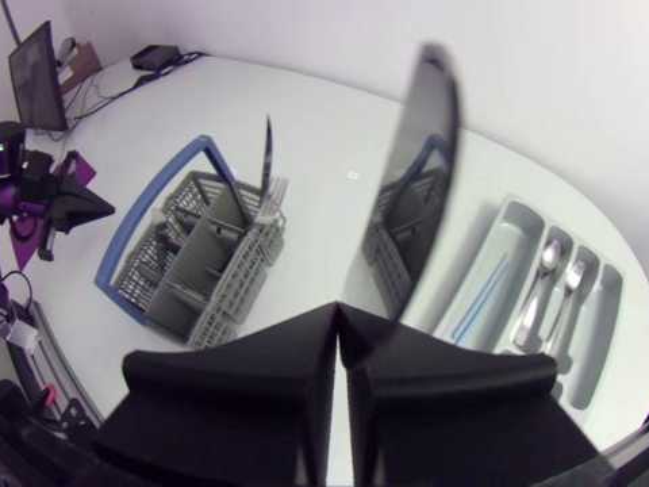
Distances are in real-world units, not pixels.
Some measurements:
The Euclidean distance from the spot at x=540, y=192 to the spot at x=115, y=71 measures 1.621 meters.
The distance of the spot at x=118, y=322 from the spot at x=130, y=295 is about 0.134 meters.
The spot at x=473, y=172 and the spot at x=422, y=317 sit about 0.315 meters from each other.
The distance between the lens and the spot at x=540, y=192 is 0.506 meters.
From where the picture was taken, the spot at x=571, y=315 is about 0.366 meters away.
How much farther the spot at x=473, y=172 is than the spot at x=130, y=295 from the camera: 0.186 meters.
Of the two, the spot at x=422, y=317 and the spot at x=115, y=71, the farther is the spot at x=115, y=71.
